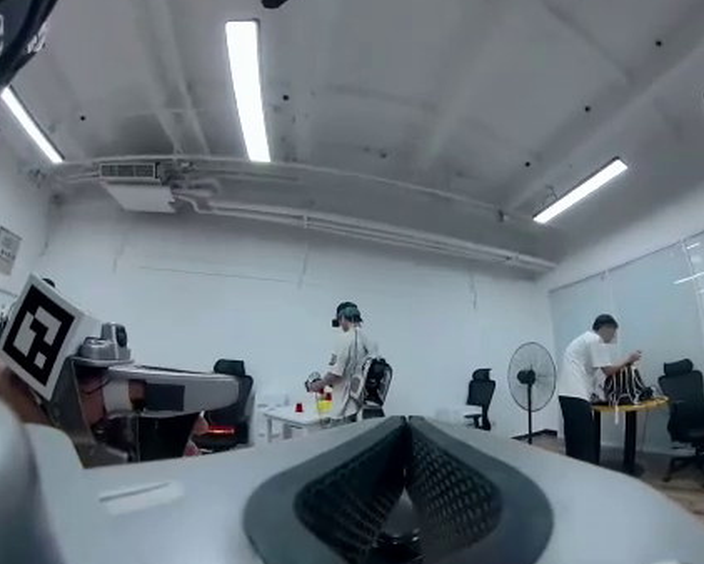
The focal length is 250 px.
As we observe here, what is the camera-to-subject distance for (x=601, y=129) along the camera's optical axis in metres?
1.657

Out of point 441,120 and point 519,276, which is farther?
point 519,276

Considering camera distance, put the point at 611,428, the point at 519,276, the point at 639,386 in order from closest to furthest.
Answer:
the point at 639,386 → the point at 611,428 → the point at 519,276

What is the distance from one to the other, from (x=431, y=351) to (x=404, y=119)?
9.616 feet

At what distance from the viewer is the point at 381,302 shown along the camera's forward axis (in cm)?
331.0

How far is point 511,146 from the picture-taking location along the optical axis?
260.9 centimetres

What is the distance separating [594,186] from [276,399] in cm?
406.9

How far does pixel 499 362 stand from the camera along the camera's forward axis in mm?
3175

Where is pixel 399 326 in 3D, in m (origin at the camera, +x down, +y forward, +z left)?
(0.581, 3.230, -0.613)

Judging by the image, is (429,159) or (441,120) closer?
(441,120)

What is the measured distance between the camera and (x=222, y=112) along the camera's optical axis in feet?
8.247

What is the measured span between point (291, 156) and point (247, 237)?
1218mm

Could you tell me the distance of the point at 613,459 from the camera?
1.457 m

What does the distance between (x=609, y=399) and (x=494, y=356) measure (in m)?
1.837

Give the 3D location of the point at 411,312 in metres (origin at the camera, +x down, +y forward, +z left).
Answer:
(0.415, 3.308, -0.789)

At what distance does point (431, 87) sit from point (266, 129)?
1704 millimetres

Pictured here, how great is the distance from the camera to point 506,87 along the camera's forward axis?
6.406 ft

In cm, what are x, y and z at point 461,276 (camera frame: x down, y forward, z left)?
(-10.6, 360.6, -165.9)

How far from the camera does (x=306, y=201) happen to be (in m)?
3.583

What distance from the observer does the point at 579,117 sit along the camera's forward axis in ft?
6.203

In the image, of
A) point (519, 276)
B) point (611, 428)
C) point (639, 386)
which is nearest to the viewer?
point (639, 386)

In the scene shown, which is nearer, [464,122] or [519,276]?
[464,122]

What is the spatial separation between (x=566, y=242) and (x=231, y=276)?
16.443 ft
